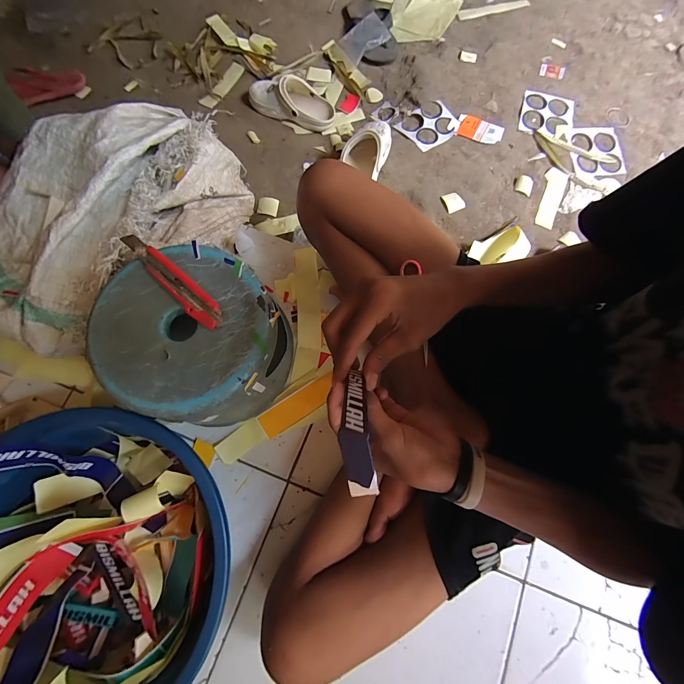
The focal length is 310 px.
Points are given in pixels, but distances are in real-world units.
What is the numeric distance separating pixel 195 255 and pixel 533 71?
1035mm

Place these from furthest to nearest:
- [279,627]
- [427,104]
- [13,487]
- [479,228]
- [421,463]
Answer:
[427,104]
[479,228]
[13,487]
[279,627]
[421,463]

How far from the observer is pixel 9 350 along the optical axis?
0.540m

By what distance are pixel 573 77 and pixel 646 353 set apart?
1011mm

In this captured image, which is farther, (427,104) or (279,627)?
(427,104)

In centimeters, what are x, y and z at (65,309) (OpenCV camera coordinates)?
(-42.2, -5.0, 47.5)

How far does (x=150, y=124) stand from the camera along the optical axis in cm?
53.5

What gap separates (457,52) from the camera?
871 millimetres

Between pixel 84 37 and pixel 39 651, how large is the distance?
145.2cm

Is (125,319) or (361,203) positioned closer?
(125,319)

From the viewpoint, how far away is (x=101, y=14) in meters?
0.975

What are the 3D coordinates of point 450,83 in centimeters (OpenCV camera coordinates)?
(29.4, -70.0, 84.4)

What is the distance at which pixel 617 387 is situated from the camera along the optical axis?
262mm

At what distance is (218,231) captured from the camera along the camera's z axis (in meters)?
0.573

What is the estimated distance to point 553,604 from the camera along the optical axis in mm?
485

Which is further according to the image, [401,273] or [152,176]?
[152,176]

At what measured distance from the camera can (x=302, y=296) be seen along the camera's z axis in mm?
576

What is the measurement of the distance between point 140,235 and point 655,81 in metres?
1.322

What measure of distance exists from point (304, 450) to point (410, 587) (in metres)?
0.232

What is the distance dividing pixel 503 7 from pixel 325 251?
1.051 m

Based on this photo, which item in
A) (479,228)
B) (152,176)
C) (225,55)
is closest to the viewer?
(152,176)

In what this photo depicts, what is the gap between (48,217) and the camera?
20.05 inches

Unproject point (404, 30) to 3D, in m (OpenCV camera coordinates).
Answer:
(0.184, -0.922, 0.923)
